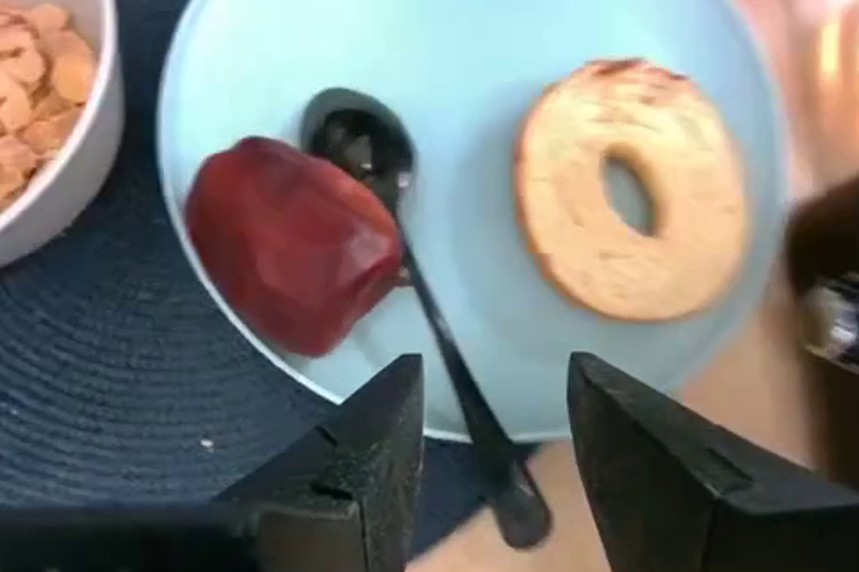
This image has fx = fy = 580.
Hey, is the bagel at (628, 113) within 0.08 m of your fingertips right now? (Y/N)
N.
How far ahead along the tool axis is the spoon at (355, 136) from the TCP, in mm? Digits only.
132
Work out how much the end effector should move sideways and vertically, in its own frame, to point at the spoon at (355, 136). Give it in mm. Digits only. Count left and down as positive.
(48, -31)
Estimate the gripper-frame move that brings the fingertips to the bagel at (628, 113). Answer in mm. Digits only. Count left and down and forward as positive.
(-62, -38, 156)
